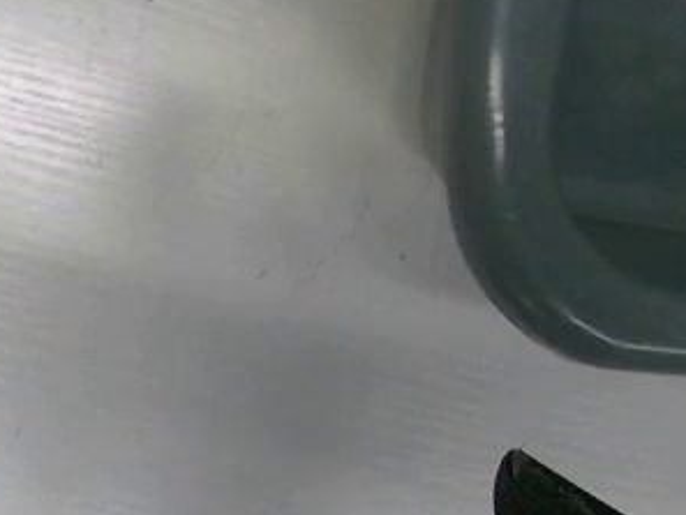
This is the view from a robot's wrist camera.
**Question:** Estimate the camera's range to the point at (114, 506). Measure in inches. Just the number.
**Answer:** 12.5

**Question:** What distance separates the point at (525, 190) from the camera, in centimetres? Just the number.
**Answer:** 18.0

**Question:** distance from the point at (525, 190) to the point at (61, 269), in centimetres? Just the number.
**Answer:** 18.1

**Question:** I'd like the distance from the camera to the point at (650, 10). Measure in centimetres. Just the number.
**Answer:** 33.3

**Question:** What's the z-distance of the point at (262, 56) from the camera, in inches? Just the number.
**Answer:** 12.2

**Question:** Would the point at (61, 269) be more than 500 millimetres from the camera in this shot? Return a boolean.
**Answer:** False

